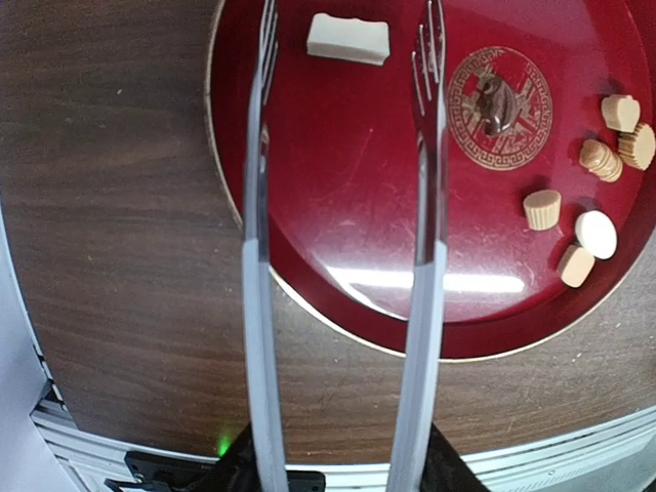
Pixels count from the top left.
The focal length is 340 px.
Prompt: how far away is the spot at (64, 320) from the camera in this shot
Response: 20.0cm.

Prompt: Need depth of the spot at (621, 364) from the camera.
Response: 27.0cm.

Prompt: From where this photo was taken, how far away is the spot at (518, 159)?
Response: 17.6cm.

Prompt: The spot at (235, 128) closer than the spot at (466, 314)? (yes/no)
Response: Yes.

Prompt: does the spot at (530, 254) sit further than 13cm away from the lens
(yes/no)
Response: Yes.

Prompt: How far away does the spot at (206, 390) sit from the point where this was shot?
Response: 23.0cm.

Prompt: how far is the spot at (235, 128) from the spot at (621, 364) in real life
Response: 41.0cm.

